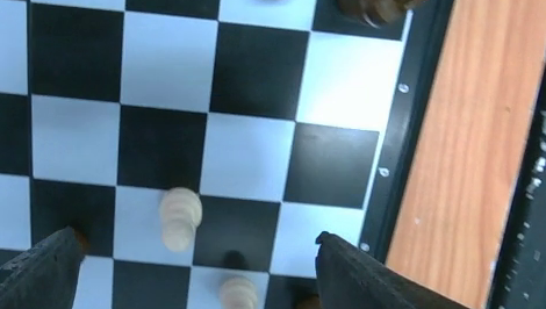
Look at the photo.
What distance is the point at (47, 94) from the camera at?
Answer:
The depth is 17.0 cm.
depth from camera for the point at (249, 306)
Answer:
It's roughly 19.2 cm from the lens.
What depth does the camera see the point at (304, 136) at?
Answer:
The camera is 18.8 cm from the point at (304, 136).
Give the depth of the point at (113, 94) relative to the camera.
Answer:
17.4 cm or so.
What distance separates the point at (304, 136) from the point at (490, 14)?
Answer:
8.2 cm or so.
